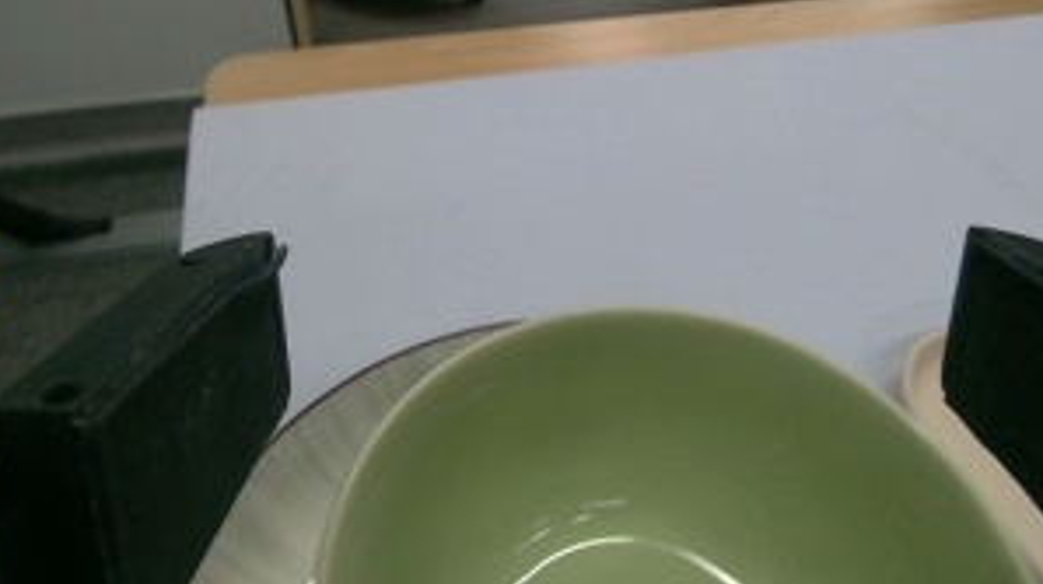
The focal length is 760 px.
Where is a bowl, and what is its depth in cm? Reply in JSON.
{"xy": [670, 491], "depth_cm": 18.7}
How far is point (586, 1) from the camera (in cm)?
192.1
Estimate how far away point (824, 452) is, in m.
0.167
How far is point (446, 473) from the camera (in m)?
0.166
